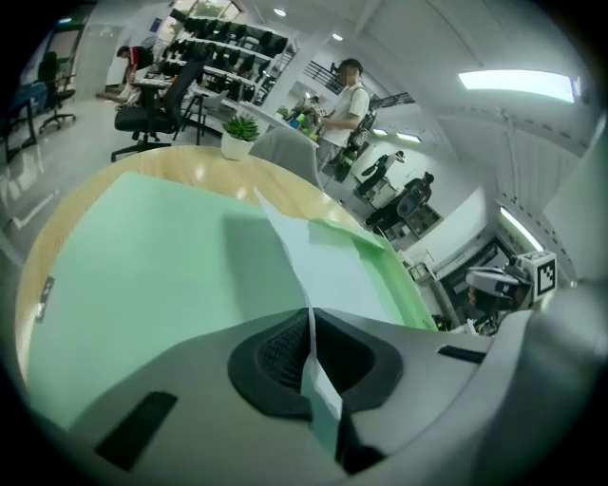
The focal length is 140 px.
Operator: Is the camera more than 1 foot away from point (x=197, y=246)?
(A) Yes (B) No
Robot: (B) No
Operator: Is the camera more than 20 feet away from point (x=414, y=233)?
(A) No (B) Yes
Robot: (A) No
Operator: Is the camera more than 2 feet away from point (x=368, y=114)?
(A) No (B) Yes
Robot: (B) Yes
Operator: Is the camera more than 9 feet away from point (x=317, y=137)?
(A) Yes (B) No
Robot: (B) No
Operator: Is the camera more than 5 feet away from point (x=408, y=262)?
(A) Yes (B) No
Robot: (A) Yes
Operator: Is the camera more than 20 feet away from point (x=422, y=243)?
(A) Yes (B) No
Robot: (B) No
